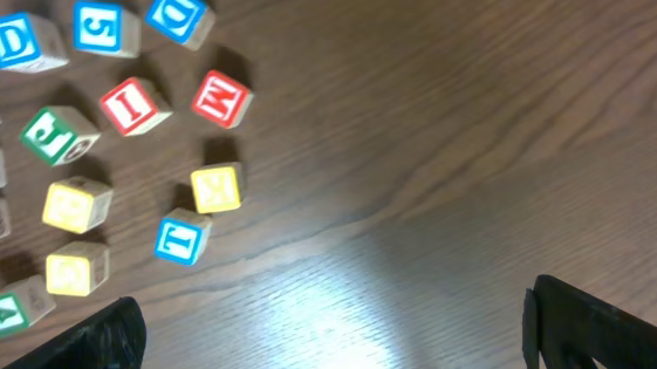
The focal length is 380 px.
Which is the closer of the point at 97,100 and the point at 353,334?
the point at 97,100

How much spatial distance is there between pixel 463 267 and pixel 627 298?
15.3cm

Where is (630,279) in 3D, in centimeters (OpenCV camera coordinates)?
(26.4, 8.3, 33.1)

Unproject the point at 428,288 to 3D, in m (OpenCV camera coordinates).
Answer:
(0.085, 0.089, 0.324)

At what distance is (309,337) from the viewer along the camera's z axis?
12.90 inches

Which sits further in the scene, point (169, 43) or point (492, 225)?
point (492, 225)

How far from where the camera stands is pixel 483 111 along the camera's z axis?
0.979 ft

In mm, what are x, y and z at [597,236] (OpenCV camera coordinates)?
(229, 44, 322)

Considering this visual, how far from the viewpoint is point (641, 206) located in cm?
31.9

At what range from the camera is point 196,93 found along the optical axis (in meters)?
0.28

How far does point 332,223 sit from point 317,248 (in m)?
0.03

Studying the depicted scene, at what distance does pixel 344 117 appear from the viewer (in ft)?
0.96

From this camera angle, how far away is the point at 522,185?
31.1cm

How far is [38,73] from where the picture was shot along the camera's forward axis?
0.28 m

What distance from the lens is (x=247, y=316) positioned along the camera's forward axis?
32.1 cm

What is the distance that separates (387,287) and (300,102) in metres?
0.17

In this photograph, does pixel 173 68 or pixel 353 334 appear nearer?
pixel 173 68

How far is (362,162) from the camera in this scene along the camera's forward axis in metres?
0.30

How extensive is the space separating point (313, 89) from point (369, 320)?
0.650 ft

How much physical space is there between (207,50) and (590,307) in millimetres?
279

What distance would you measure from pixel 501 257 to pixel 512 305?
0.152 feet
